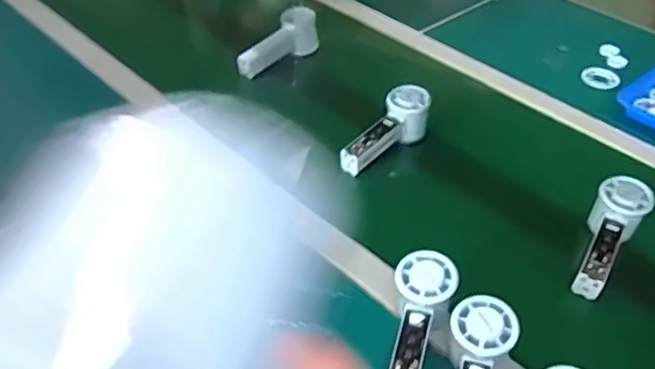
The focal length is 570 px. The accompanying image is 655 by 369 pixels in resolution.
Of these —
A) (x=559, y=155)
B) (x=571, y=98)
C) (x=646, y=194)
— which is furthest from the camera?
(x=571, y=98)

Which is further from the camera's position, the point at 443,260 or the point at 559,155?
the point at 559,155

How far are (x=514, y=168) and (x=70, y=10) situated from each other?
3.535 feet

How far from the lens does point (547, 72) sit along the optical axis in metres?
0.940

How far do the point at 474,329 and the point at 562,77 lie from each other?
1.961 ft

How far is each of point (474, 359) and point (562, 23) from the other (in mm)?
791

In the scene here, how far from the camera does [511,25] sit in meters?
1.050

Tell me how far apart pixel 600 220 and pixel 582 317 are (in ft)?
0.398

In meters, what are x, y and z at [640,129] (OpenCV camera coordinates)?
(0.458, -0.079, 0.812)

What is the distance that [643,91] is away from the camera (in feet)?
2.872

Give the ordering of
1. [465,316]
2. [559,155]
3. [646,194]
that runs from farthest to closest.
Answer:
[559,155] → [646,194] → [465,316]

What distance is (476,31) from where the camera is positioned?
1037mm

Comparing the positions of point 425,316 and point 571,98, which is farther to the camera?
point 571,98

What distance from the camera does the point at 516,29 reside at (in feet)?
3.411

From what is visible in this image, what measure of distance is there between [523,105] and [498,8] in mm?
396

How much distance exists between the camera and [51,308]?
2.619ft

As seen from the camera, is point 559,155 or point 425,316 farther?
point 559,155

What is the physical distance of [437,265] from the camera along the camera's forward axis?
531mm

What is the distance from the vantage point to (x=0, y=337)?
758 mm

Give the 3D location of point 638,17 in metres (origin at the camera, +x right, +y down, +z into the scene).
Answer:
(1.241, -0.659, 2.238)

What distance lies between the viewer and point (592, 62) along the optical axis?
0.954 m

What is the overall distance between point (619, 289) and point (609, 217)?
9.5 cm

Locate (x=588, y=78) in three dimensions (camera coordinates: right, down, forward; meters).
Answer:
(0.430, -0.171, 0.920)
